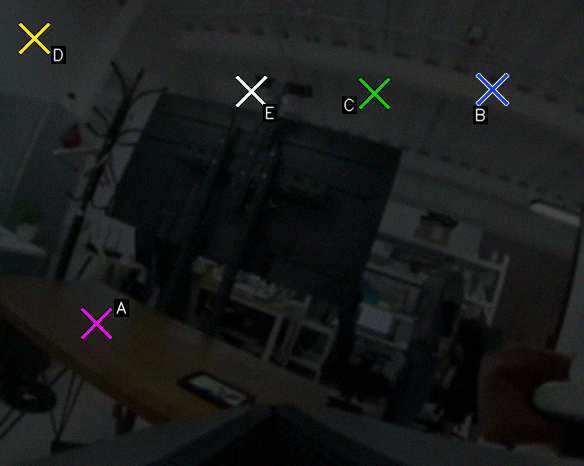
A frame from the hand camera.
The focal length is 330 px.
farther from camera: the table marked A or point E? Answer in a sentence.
Out of the table marked A and point E, the one further from the camera is point E.
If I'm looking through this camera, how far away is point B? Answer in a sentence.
Looking through the camera, point B is about 2.22 m away.
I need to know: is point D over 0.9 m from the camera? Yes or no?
yes
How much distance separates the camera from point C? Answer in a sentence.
The distance between the camera and point C comes out to 2.96 m.
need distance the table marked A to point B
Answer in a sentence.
The distance from the table marked A to point B is 2.80 m.
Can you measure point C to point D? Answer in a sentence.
In the real scene, point C and point D are separated by 2.81 m, point to point.
